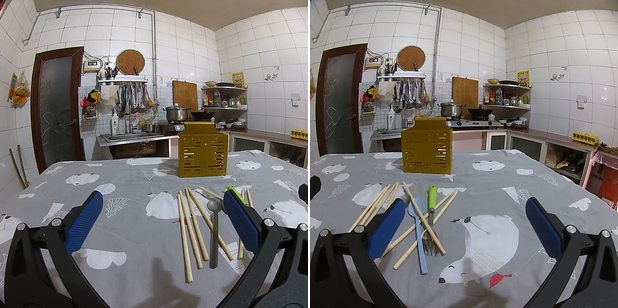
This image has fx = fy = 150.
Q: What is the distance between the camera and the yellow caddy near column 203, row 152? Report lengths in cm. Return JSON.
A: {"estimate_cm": 41}
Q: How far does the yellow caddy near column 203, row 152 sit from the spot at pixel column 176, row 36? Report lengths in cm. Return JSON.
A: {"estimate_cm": 220}
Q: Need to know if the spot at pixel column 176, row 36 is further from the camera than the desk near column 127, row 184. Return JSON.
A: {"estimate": true}
